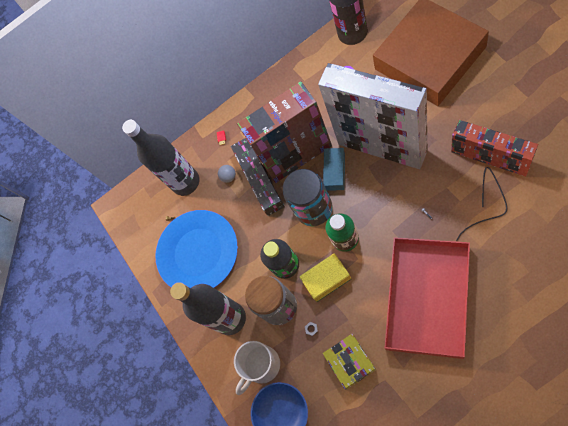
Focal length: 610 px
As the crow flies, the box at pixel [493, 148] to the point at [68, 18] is 0.99 meters.
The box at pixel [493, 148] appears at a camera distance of 1.27 meters.
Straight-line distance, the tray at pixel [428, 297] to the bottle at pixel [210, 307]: 0.46 meters.
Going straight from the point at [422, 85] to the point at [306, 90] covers 0.30 meters.
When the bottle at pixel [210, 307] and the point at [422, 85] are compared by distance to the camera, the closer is the bottle at pixel [210, 307].
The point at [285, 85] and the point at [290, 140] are 0.27 meters apart.
